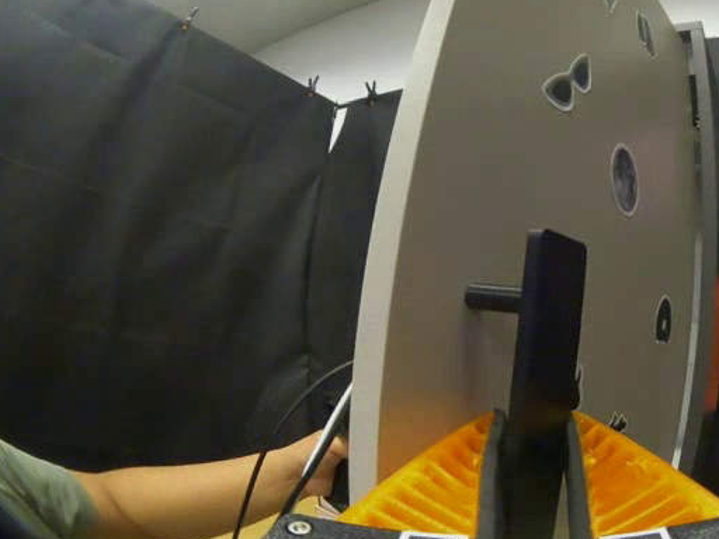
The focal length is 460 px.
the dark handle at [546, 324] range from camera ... 0.119 m.
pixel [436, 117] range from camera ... 0.136 m.
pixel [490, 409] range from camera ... 0.152 m.
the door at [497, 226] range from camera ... 0.155 m.
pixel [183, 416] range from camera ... 1.185 m.
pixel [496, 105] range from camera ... 0.152 m.
